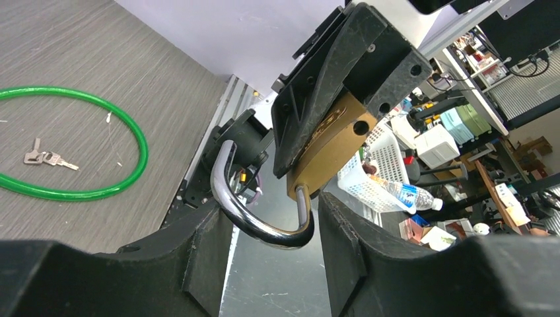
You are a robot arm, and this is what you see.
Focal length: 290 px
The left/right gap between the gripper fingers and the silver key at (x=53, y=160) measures 30.0 cm to the left.
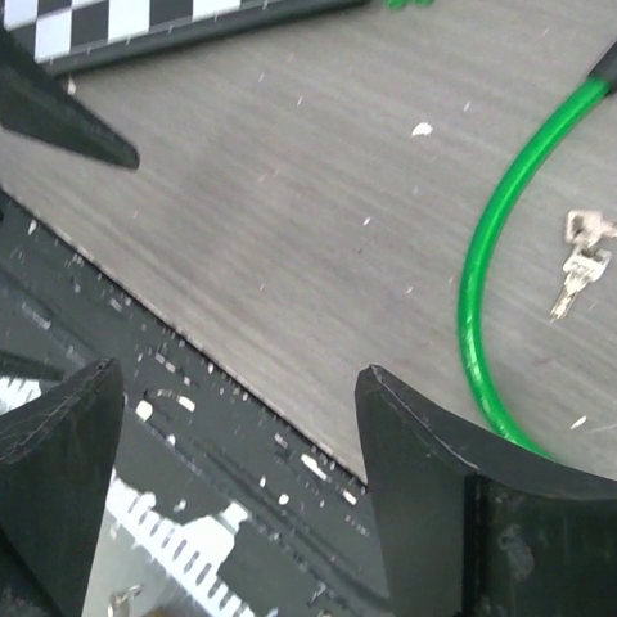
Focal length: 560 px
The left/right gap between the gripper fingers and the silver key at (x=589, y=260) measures 18.0 cm to the right.
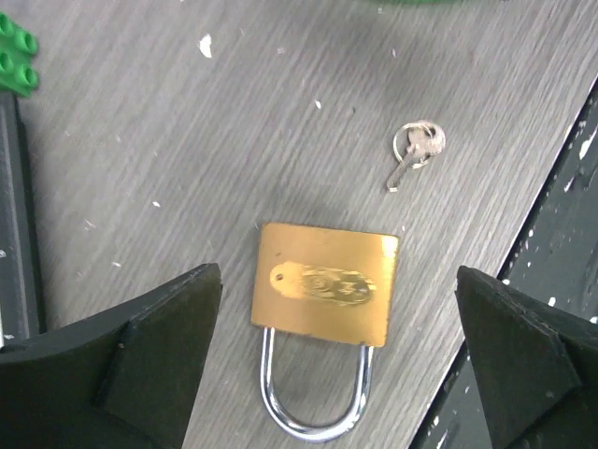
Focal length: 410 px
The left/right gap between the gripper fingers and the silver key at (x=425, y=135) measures 4.6 cm to the right.
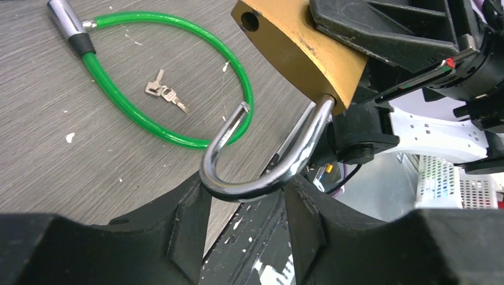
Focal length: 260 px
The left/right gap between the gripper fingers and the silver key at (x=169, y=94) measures 10.1 cm to the left.
